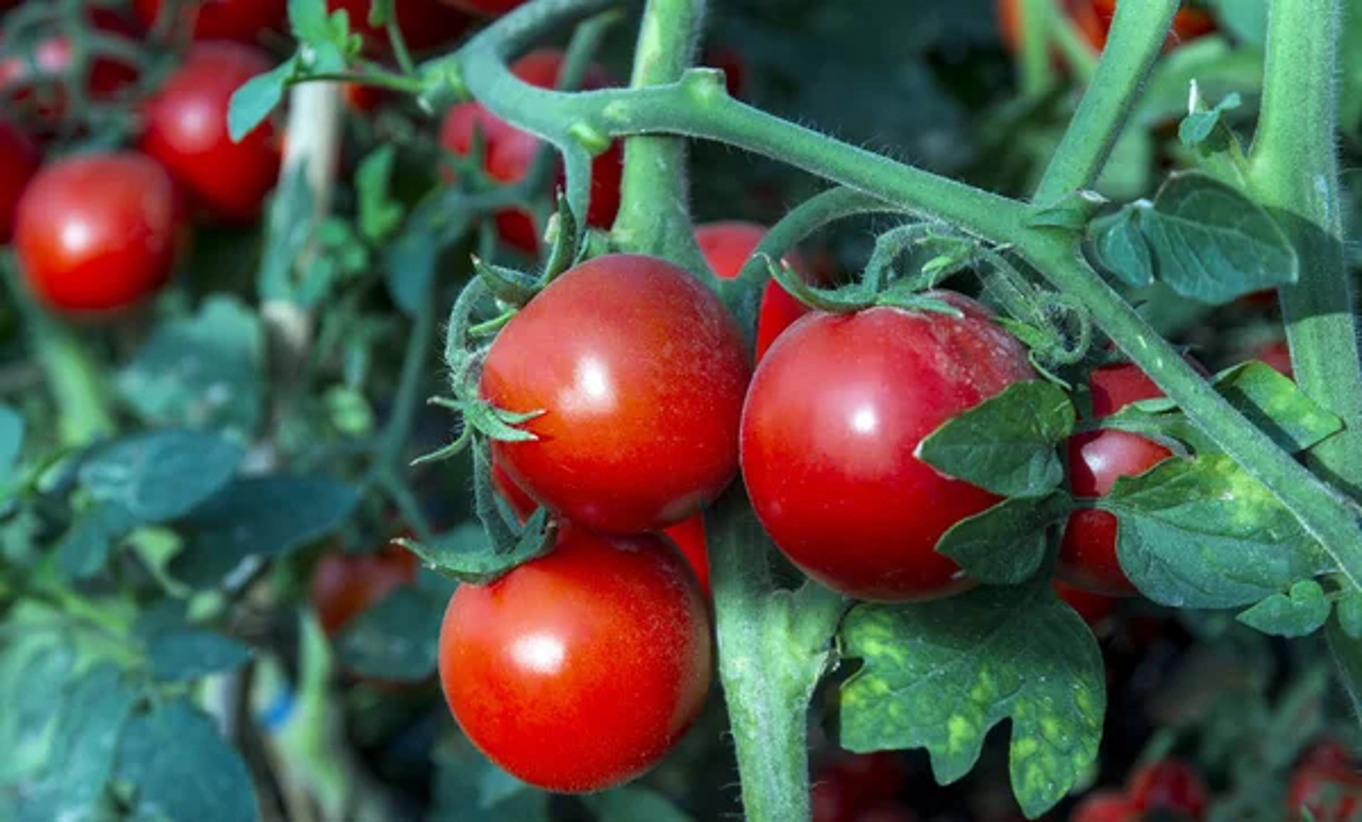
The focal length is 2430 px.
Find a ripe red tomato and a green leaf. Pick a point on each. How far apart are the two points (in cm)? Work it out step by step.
Ripe red tomato: pixel (870, 441), depth: about 46.7 cm
Green leaf: pixel (1208, 534), depth: about 48.2 cm
Gap in the image plane: about 7.1 cm
Depth gap = 48.2 - 46.7 = 1.5 cm
Distance = sqrt(gap in the image plane^2 + depth gap^2) = sqrt(7.1^2 + 1.5^2) = 7.3 cm
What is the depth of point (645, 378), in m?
0.489
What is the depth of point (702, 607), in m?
0.531
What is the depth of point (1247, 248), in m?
0.450
